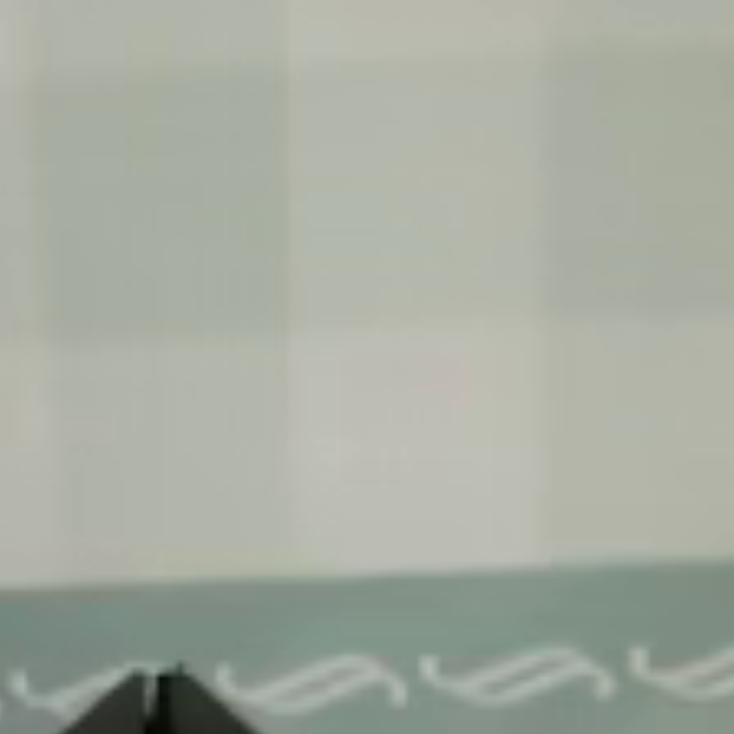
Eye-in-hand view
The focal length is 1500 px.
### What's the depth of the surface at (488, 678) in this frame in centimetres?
28.4 cm.

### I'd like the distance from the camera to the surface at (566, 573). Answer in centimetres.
28.2 cm.

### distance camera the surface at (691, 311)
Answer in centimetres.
27.4 cm.

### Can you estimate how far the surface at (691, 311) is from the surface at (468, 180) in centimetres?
4.6 cm.

